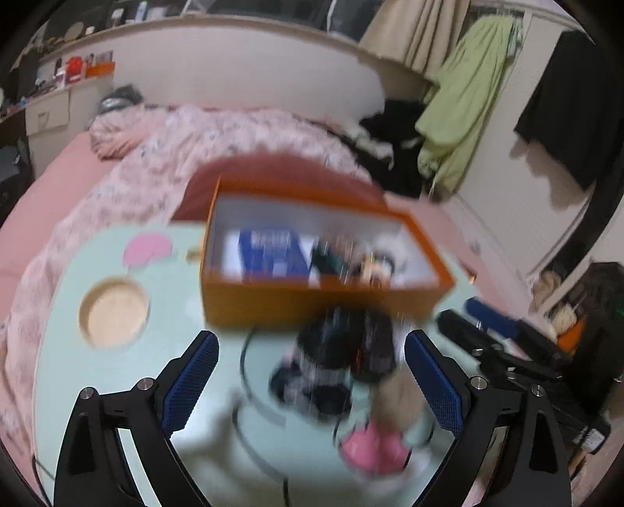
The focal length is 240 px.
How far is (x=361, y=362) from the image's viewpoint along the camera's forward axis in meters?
0.162

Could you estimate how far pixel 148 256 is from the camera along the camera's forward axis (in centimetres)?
20.1

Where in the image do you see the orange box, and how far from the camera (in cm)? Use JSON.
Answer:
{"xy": [312, 308], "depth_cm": 18.2}

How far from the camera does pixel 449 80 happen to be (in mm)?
719

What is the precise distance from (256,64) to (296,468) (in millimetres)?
1398

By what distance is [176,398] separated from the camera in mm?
62

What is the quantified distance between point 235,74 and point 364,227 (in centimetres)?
118.4

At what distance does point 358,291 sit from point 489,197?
3.300 ft

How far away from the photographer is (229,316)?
0.173m

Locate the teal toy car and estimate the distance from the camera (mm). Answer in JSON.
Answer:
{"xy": [328, 261], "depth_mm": 241}

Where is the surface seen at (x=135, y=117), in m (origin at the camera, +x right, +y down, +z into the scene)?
(-0.698, -0.583, 0.621)

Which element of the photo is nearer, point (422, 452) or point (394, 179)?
point (422, 452)

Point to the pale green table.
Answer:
[116,386]

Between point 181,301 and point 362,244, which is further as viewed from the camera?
point 362,244

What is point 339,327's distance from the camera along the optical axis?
0.517ft

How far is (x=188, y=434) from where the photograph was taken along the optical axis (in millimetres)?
115

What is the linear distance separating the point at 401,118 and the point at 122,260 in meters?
1.287

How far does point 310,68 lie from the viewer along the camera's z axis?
938mm

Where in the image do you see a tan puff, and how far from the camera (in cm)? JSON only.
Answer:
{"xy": [402, 398], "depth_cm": 15.1}

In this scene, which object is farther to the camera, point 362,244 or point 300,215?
point 362,244

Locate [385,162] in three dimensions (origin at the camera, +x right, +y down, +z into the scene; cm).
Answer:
(37.2, -52.9, 111.2)
